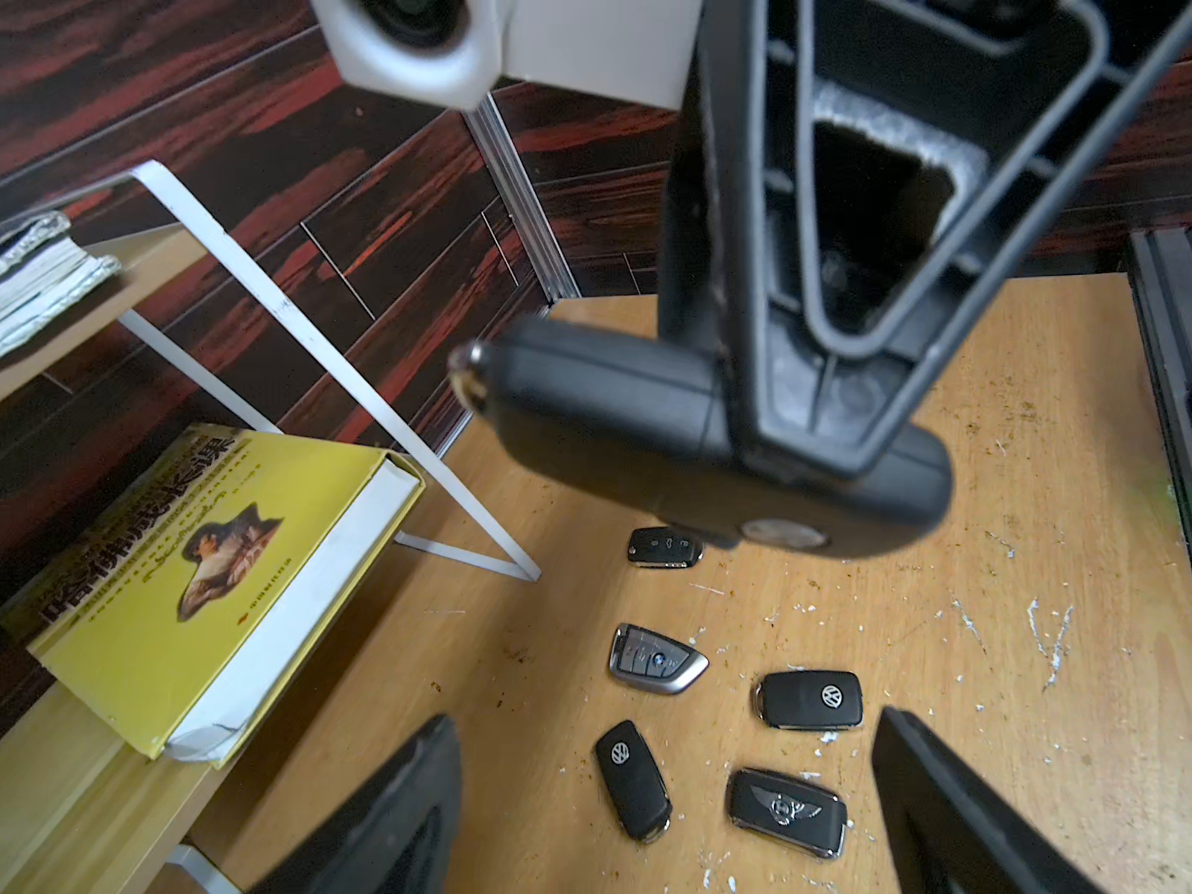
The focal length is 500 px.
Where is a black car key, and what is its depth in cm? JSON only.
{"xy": [624, 755], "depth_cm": 33.7}
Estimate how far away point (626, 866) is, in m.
0.314
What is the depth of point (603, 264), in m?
0.769
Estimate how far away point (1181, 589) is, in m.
0.316
